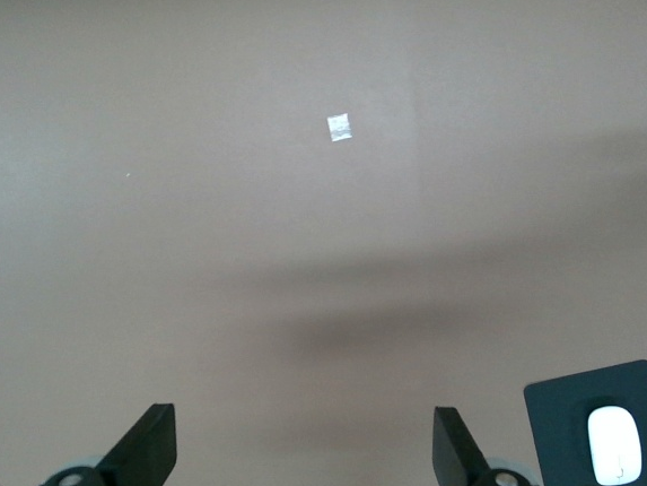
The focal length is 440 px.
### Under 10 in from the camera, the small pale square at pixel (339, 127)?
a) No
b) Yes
a) No

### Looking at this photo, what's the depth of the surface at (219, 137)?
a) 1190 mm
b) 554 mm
b) 554 mm

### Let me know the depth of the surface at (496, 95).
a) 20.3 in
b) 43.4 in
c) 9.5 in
a) 20.3 in

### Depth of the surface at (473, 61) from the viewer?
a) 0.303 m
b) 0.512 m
b) 0.512 m

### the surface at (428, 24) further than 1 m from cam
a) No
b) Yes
a) No

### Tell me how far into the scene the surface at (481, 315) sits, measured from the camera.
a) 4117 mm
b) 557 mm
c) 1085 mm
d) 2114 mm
b) 557 mm

